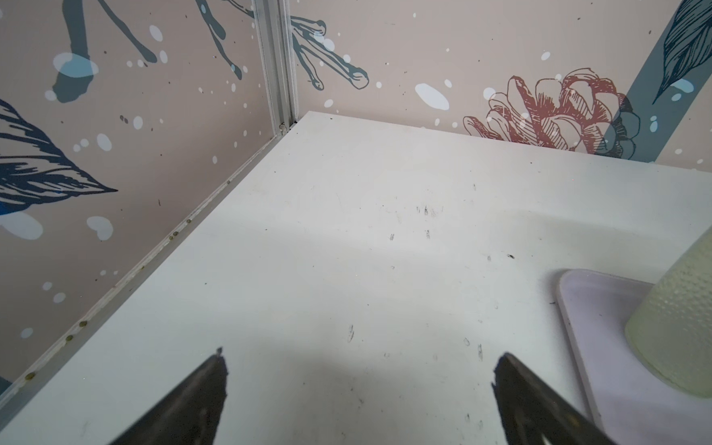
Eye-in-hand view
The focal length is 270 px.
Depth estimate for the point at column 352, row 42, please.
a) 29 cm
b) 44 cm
b)
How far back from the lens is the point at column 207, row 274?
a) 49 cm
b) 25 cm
b)
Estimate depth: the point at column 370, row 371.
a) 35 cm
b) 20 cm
b)
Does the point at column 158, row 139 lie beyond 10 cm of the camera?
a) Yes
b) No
a)
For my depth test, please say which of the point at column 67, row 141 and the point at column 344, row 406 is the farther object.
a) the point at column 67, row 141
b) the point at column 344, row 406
a)
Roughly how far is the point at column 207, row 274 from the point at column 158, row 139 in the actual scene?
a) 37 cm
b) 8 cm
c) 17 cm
c)
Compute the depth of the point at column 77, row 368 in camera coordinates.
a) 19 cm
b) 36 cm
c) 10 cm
a)
